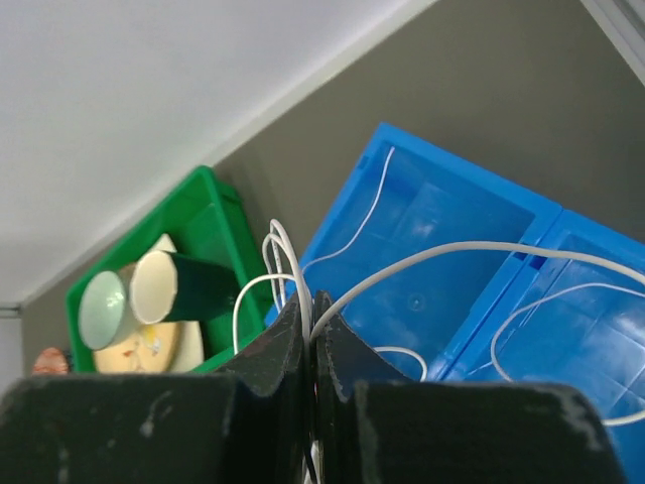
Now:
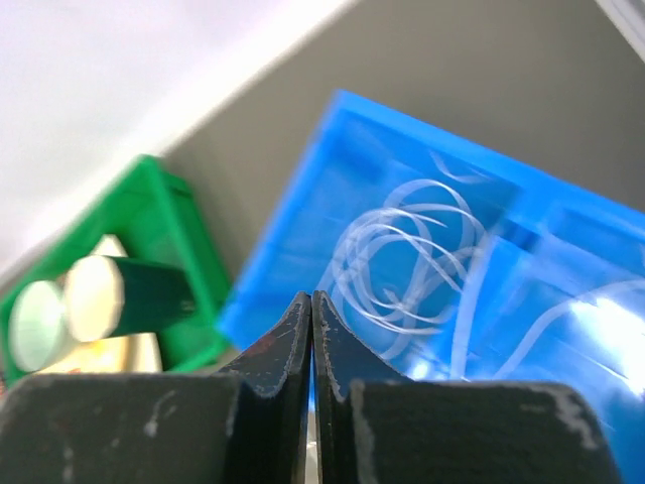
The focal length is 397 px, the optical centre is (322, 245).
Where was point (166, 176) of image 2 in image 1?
[219, 185]
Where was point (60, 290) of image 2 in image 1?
[122, 281]
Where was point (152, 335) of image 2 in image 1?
[197, 324]
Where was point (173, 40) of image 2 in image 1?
[236, 67]
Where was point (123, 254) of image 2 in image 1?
[177, 251]
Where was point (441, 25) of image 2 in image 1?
[477, 62]
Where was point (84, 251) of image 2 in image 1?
[144, 247]
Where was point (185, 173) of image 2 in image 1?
[237, 183]
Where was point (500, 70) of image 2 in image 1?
[529, 105]
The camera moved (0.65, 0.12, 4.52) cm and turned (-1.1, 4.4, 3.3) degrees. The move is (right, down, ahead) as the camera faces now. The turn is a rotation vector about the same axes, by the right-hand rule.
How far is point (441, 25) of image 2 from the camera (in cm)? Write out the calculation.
Same point in image 1: (477, 62)
Lens distortion: small
With the camera's turn undone = (477, 62) rotated by (1.1, -4.4, -3.3) degrees = (433, 50)
Disparity in y = 50 - 25 = 25 px
Pixels from centre = 50 - 245 = -195 px
Depth = (focal length * move down - pixels from centre * move ahead) / disparity = (397 * 0.12 - (-195) * 4.52) / 25 = (47.64 - (-881.4)) / 25 = 929.04 / 25 = 37.2 cm
